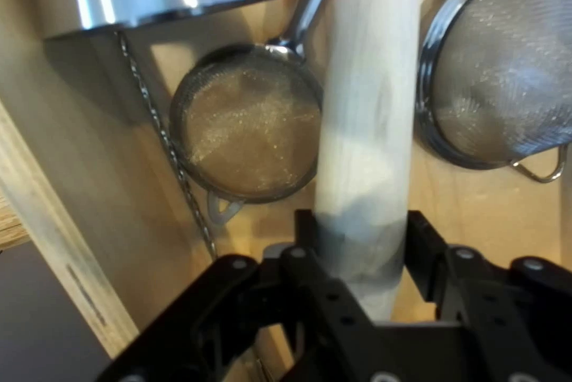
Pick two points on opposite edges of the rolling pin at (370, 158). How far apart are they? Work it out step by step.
True size ≈ 3.5 cm
Edge pixels: (319, 155), (410, 161)
Size in the image = √((410 − 319)² + (161 − 155)²) = 91 px
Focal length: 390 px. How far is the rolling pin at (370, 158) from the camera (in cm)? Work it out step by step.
Depth = focal length × true size ÷ size in the image = 390 × 3.5 ÷ 91 = 15.0 cm
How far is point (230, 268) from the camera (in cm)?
11.5
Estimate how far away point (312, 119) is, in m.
0.184
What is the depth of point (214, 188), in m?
0.192
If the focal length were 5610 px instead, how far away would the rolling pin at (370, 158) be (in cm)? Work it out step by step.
Depth = focal length × true size ÷ size in the image = 5610 × 3.5 ÷ 91 = 215.8 cm
